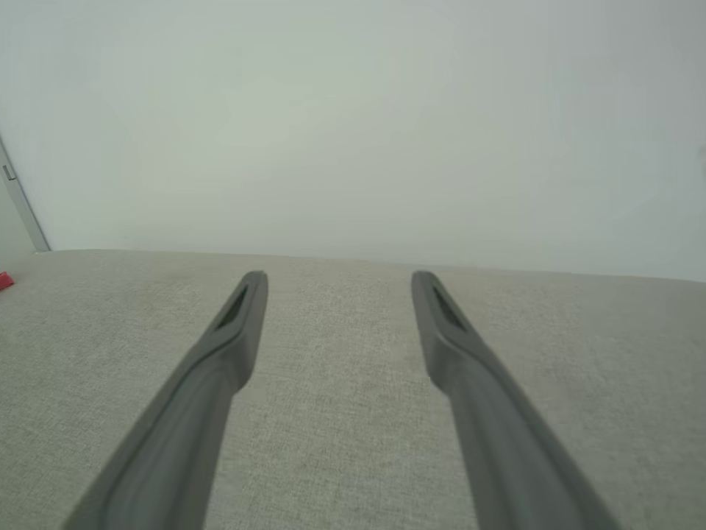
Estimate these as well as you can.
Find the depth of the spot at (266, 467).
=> Approx. 21.8 centimeters.
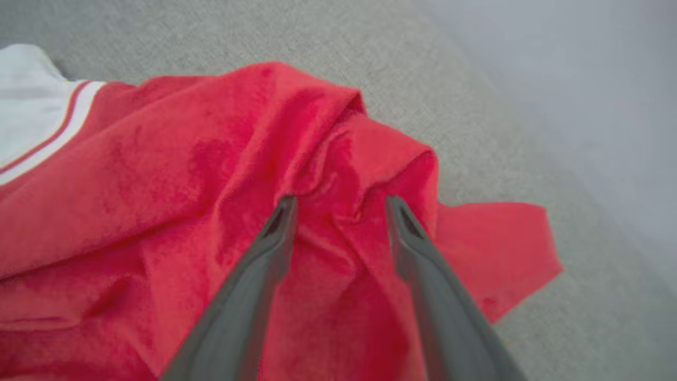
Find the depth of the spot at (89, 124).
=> Approx. 11.8 centimeters.
